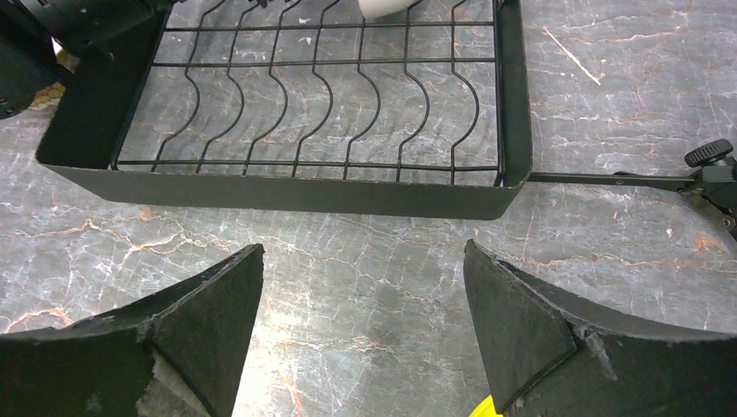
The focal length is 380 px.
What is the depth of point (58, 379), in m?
0.05
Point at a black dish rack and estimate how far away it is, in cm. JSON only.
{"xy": [267, 69], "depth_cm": 32.3}
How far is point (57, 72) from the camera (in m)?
0.21
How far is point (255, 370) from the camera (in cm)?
23.5
